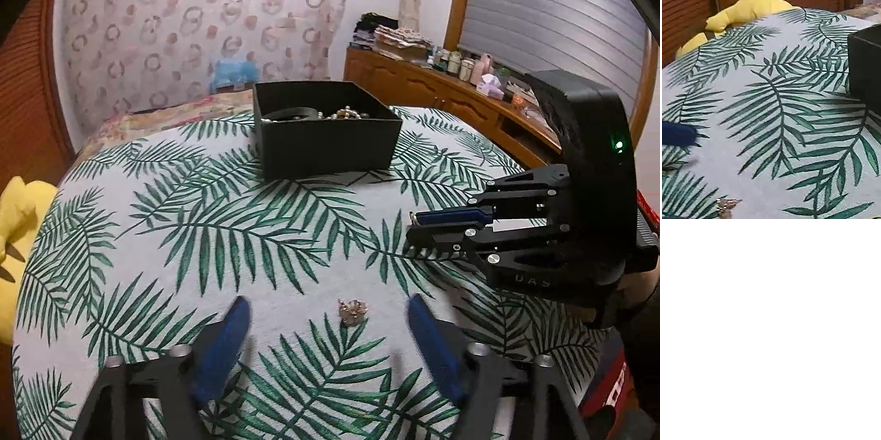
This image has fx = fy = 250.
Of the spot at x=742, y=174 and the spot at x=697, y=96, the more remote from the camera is the spot at x=697, y=96.
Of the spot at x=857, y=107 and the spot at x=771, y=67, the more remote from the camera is the spot at x=771, y=67.
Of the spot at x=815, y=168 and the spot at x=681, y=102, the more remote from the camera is the spot at x=681, y=102.
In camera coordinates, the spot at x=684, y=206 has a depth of 16 cm.
